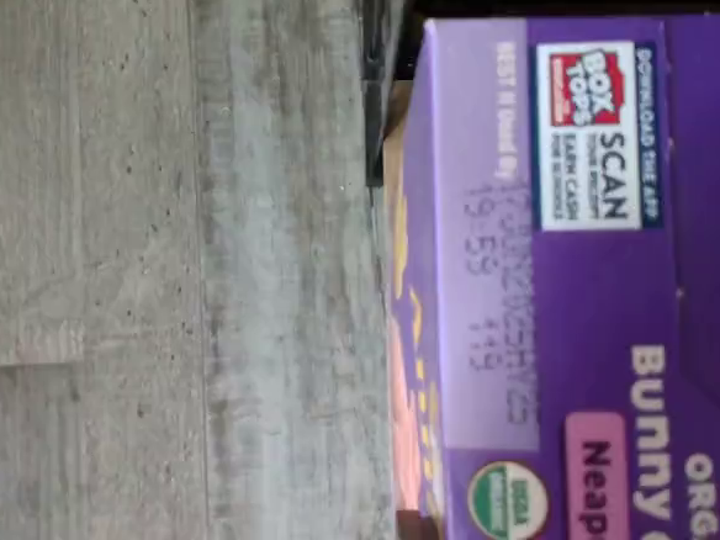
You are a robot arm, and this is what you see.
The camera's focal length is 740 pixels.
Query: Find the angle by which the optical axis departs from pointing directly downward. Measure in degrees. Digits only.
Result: 3
